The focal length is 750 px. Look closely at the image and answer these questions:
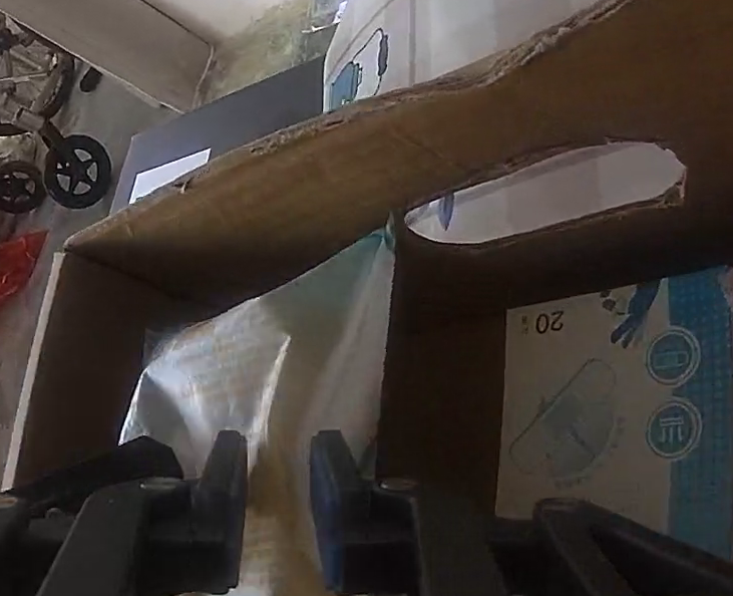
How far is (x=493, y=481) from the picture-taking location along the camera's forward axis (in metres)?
0.213

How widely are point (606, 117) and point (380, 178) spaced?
56 millimetres

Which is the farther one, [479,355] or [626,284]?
[479,355]

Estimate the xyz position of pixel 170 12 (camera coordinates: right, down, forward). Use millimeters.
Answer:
(-394, -591, 1439)

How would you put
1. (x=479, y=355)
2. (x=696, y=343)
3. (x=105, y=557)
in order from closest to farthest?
(x=105, y=557) < (x=696, y=343) < (x=479, y=355)

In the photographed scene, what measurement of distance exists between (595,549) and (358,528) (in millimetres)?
30

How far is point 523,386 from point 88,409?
0.134 m

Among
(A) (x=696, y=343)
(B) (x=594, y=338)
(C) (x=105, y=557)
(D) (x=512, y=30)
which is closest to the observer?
(C) (x=105, y=557)

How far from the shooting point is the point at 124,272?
237 mm

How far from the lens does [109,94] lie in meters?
1.819

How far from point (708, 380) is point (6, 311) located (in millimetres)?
1928

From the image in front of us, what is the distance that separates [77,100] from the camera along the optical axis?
192.6cm

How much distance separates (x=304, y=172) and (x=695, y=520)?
0.426 feet

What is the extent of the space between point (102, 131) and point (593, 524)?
6.140 feet

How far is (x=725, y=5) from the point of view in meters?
0.111

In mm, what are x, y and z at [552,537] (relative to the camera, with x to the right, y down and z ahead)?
(23, 28, 85)

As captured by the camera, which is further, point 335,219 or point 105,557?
point 335,219

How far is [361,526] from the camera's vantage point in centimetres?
9.4

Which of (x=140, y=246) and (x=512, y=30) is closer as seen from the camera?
(x=140, y=246)

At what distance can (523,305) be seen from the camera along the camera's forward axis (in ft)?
0.739

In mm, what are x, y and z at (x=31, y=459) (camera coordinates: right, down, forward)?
(-99, 49, 207)

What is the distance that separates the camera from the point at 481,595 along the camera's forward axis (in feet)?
0.233

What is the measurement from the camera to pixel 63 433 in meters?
0.217
